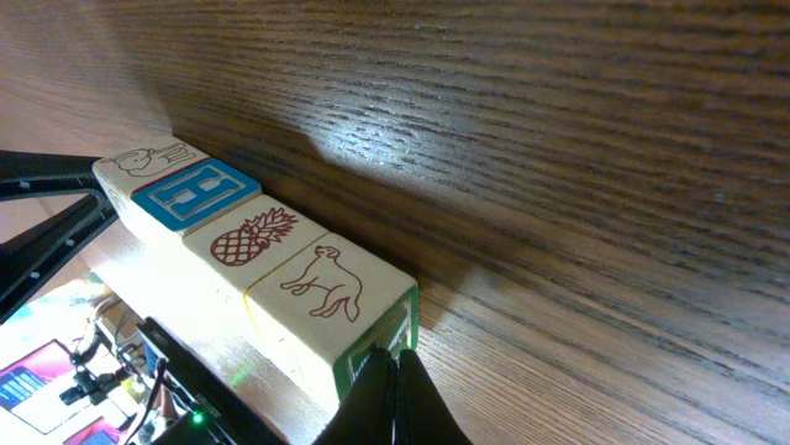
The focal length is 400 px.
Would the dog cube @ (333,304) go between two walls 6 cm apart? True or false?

True

